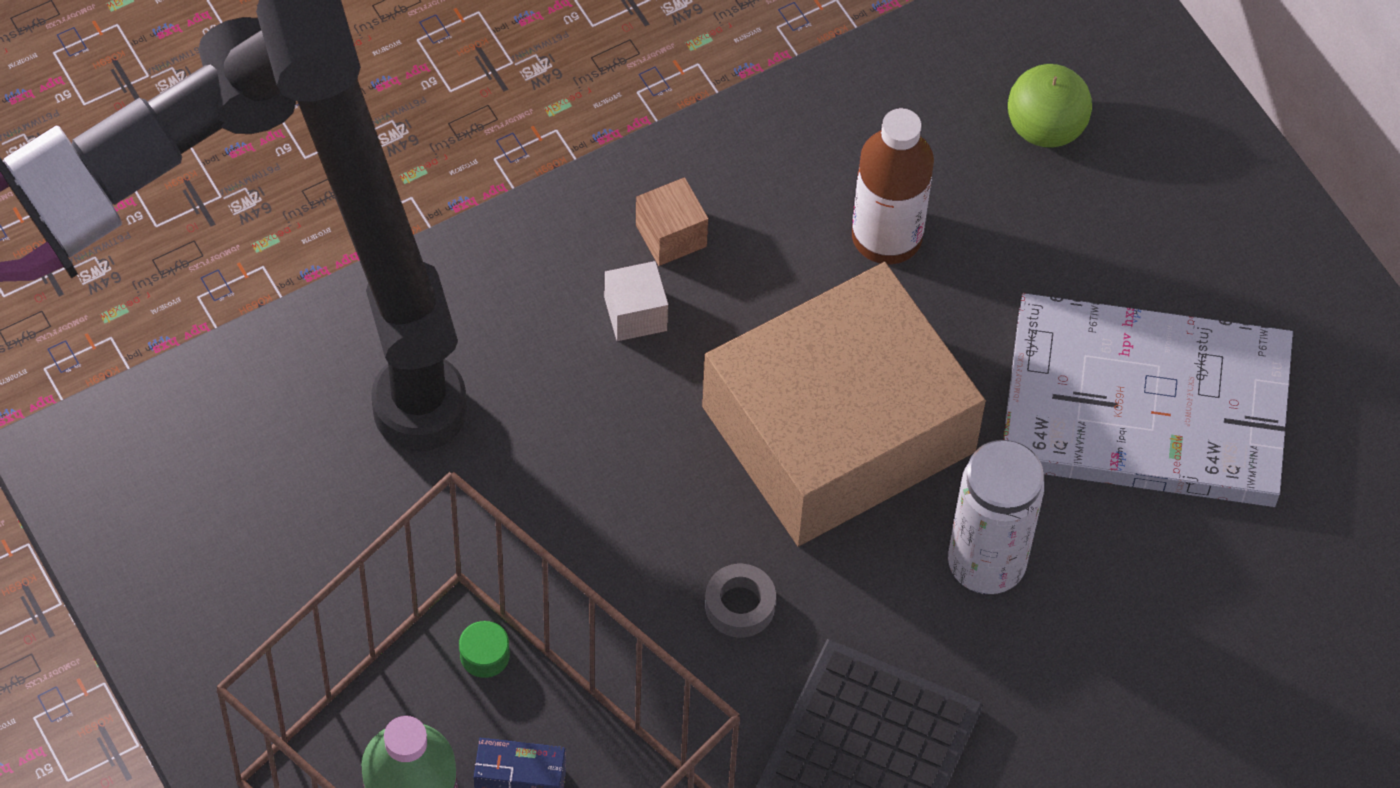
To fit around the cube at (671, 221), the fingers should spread 0.2 ft.
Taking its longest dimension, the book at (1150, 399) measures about 0.7 ft.
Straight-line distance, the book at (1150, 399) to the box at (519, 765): 2.0 ft.
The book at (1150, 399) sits 9.7 ft from the camera.
